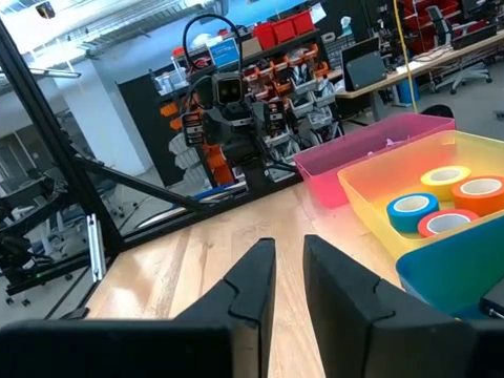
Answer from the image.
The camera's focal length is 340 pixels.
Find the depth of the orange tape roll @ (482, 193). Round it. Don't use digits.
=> forty centimetres
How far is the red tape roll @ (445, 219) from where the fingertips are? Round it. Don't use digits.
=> thirty-four centimetres
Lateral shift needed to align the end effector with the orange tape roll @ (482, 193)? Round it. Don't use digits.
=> twenty-six centimetres to the right
